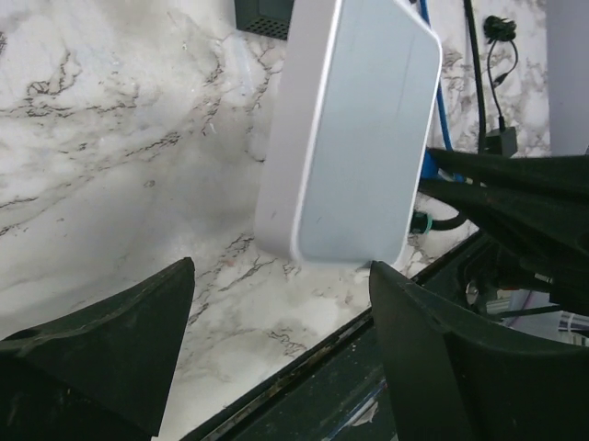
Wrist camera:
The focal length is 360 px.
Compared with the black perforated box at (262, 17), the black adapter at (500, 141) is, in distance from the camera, farther.
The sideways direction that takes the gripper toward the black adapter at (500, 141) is right.
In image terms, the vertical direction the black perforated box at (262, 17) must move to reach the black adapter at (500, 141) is down.
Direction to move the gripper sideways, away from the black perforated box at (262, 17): right.
